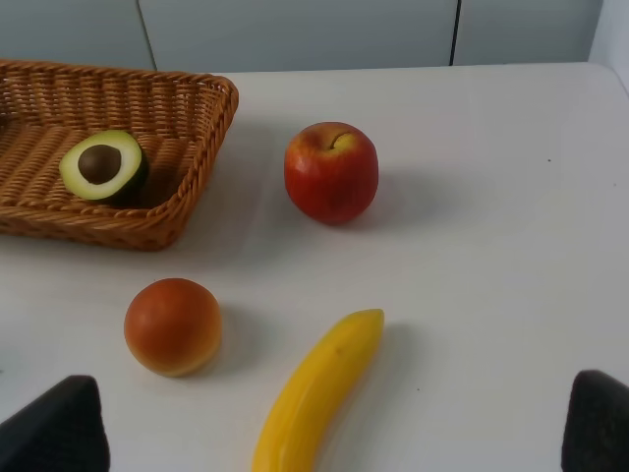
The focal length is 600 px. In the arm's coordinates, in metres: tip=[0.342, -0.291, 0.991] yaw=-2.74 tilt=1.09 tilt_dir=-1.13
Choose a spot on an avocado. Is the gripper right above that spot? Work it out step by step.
Avocado: at (103, 169)
Going straight down, the gripper lands: below the picture
Offset right in the picture ≈ -0.183 m
Offset up in the picture ≈ 0.313 m
Picture right, in the arm's axes = (cos(yaw), sin(yaw)) = (cos(-2.74), sin(-2.74)) = (-0.920, -0.391)
Picture up, in the arm's axes = (-sin(yaw), cos(yaw)) = (0.391, -0.920)
Move = offset right × picture right + offset up × picture up = -0.183 × (-0.920, -0.391) + 0.313 × (0.391, -0.920) = (0.291, -0.216) m
New position = tip + move = (0.342, -0.291) + (0.291, -0.216) = (0.633, -0.507) m
Distance to move = √(0.291² + (-0.216)²) = 0.362 m
Lined up (within 0.02 m)? 0.362 ≥ 0.02, so no
